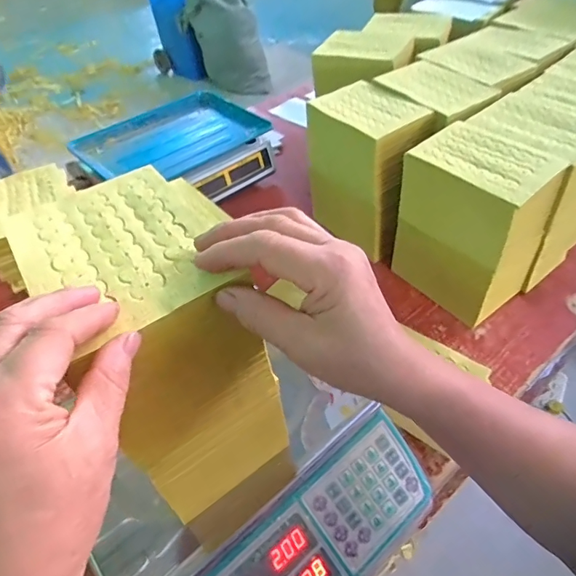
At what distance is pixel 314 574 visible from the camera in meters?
0.402

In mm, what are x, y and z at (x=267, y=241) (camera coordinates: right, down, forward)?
(-11, -25, 238)

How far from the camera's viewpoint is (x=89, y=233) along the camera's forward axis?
30.3cm

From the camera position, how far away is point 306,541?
1.336ft

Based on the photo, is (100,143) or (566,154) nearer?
(566,154)

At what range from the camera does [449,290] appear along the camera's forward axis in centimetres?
63.1

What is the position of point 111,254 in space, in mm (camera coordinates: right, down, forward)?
(-116, -22, 288)

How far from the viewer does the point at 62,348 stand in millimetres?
198

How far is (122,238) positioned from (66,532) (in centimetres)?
18.2

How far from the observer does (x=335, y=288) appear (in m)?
0.232

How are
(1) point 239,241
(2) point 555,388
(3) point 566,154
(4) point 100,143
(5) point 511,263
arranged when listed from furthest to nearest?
(2) point 555,388 > (4) point 100,143 > (5) point 511,263 > (3) point 566,154 > (1) point 239,241

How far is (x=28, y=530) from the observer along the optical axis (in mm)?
170

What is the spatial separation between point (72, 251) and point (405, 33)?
2.522 ft

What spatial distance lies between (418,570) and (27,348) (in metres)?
1.325

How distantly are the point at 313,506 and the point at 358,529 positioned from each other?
0.051 meters

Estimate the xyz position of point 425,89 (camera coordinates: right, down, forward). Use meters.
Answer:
(0.212, -0.307, 0.673)

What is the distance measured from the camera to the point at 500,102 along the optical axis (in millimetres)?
630

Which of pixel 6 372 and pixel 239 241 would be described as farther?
pixel 239 241

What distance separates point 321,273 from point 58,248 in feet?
0.601

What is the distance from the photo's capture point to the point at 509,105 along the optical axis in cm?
62.1

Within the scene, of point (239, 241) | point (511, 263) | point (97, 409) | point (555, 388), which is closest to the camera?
point (97, 409)

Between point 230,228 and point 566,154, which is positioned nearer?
point 230,228

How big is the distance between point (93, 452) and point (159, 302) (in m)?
0.089
